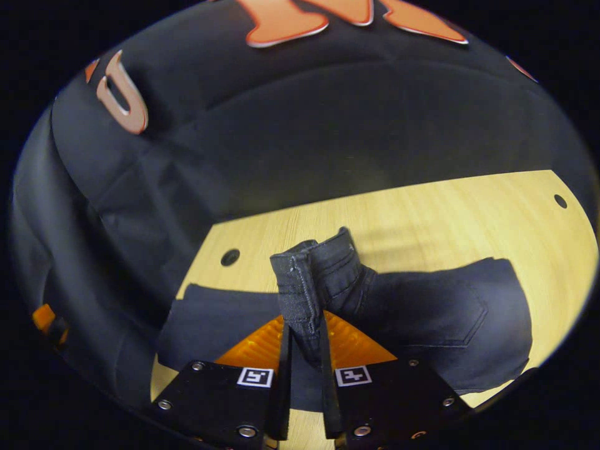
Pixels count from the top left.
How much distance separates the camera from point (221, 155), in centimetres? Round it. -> 35 centimetres
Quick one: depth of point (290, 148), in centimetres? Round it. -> 34 centimetres
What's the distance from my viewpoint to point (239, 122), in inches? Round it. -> 12 inches
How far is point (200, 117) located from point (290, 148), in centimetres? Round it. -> 19 centimetres
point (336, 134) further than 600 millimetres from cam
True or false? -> false
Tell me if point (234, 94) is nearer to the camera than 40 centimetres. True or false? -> true
